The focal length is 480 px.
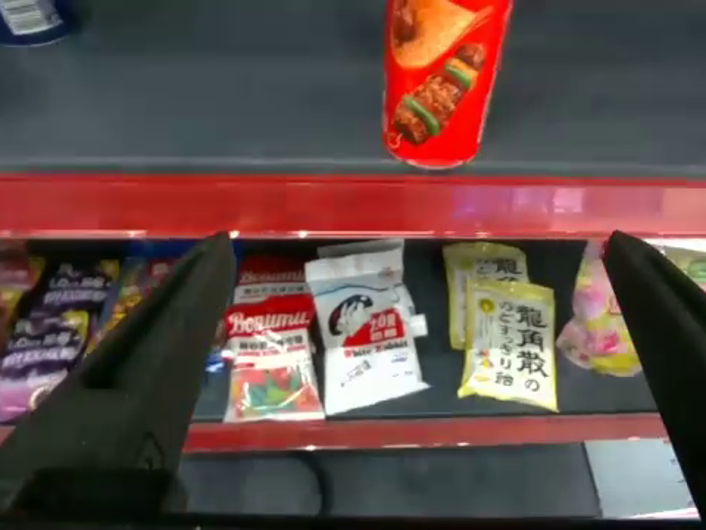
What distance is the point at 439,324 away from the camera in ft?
2.355

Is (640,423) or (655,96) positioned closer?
(655,96)

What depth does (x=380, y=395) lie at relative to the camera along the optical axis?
640 mm

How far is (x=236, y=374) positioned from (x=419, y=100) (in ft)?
1.626

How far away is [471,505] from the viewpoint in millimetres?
911

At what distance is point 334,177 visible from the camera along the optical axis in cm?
30.0

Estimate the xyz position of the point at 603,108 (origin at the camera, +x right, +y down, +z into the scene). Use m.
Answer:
(0.186, -0.116, 0.350)

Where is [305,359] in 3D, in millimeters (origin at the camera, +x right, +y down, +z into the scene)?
(-64, 127, 656)

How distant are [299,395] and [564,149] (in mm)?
461

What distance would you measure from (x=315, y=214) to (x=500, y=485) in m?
0.818

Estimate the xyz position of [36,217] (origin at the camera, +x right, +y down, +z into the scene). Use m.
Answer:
(-0.195, -0.029, 0.310)

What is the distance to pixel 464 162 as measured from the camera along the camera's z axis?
0.300 meters

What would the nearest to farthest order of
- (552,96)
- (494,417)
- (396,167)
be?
(396,167)
(552,96)
(494,417)

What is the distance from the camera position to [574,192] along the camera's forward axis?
1.001ft

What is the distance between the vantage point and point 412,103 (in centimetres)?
26.8

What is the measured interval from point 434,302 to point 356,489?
17.24 inches

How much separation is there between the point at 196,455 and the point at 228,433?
15.58 inches

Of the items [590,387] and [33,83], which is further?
[590,387]

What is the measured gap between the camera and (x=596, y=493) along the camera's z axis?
91.0 centimetres

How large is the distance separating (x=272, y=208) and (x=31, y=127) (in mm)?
181

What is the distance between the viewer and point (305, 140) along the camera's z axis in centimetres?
32.5

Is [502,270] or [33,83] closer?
[33,83]

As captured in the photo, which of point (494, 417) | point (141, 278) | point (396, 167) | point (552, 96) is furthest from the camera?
point (141, 278)
